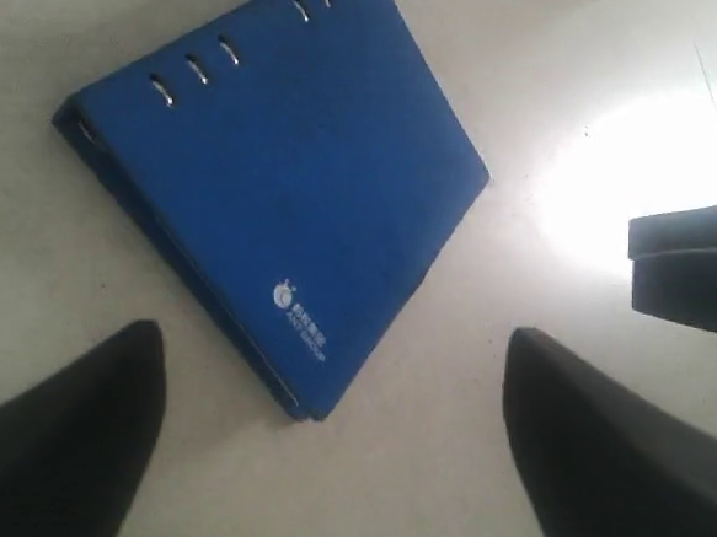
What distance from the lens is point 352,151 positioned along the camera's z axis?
11.72 inches

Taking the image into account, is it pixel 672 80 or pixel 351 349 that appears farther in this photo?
pixel 672 80

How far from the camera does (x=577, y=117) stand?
0.478 meters

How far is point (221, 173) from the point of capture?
0.246 metres

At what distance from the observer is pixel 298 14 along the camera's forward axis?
0.953 ft

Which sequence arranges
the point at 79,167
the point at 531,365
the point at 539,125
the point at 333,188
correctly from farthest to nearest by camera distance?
the point at 539,125 > the point at 333,188 > the point at 79,167 > the point at 531,365

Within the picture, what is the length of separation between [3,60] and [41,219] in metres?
0.060

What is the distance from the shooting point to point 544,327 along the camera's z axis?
389mm

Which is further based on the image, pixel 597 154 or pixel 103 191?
pixel 597 154

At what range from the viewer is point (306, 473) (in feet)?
0.861

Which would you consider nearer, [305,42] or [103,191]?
[103,191]

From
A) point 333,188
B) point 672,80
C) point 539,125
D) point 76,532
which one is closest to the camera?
point 76,532

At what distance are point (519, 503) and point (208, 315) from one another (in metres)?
0.205

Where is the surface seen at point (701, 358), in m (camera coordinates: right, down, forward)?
(0.283, 0.073, 0.513)

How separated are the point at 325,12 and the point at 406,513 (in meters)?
0.247

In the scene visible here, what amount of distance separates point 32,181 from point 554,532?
0.200 metres

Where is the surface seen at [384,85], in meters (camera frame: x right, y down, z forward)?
(0.014, -0.099, 0.324)

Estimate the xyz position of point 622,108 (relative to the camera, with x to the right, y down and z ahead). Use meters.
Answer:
(0.233, -0.141, 0.533)

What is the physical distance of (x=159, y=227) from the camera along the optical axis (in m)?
0.229

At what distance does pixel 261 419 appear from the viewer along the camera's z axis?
0.254 m

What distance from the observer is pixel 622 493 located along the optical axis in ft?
0.269

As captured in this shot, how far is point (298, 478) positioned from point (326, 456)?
1.7cm

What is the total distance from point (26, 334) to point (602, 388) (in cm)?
18.4
